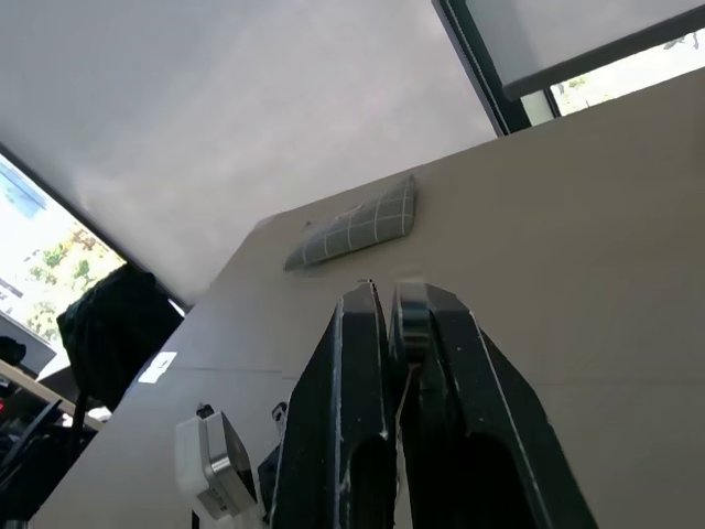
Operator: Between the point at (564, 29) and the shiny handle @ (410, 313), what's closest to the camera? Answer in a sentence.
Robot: The shiny handle @ (410, 313) is closest.
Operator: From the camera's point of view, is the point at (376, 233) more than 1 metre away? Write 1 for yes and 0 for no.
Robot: 0
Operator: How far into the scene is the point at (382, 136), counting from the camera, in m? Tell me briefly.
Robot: 0.916 metres or so.
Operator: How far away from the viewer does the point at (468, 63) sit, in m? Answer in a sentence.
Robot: It's about 0.735 metres away.
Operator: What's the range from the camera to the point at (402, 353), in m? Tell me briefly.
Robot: Roughly 0.069 metres from the viewpoint.
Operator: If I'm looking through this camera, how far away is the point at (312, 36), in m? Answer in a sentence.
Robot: The depth is 0.835 metres.
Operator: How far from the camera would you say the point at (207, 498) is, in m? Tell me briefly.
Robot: Looks like 0.227 metres.
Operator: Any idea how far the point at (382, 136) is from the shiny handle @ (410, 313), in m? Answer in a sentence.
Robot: That's roughly 0.894 metres.
